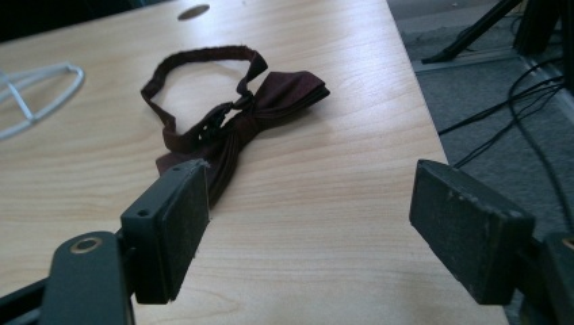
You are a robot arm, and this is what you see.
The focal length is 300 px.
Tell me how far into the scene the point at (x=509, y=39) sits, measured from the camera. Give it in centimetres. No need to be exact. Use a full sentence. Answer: Measured from the camera, the point at (x=509, y=39) is 124 cm away.
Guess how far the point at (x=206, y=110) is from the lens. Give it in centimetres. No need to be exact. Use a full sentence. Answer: Relative to the camera, the point at (x=206, y=110) sits at a depth of 24 cm.
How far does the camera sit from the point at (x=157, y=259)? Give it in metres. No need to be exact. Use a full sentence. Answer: The camera sees the point at (x=157, y=259) at a depth of 0.07 m.
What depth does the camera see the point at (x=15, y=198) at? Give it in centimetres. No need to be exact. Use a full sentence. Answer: The point at (x=15, y=198) lies at roughly 23 cm from the camera.
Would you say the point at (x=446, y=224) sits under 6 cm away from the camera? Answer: no
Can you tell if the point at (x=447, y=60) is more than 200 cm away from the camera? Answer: no
